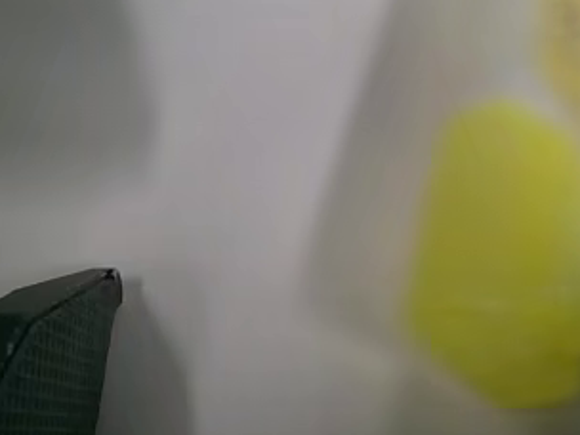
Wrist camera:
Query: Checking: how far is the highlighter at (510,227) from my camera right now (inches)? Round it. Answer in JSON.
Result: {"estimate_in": 4}
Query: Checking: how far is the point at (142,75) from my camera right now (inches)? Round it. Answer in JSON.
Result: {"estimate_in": 5}
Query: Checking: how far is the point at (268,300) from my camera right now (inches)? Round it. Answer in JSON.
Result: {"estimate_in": 4}
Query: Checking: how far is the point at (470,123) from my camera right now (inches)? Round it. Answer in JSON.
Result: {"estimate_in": 4}
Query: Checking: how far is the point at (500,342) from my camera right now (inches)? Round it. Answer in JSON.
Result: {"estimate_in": 3}
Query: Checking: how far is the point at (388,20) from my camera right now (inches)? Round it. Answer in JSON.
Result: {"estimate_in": 5}
